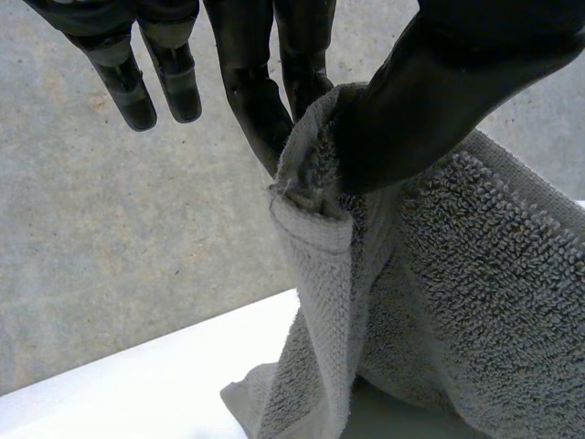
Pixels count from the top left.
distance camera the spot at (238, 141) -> approximately 25.8 inches
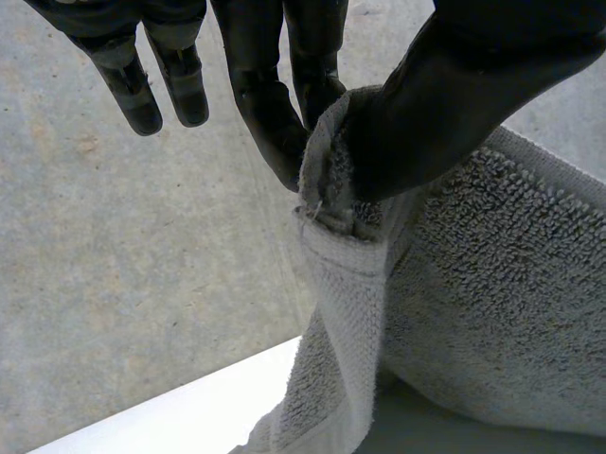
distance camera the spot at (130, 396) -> approximately 22.9 inches
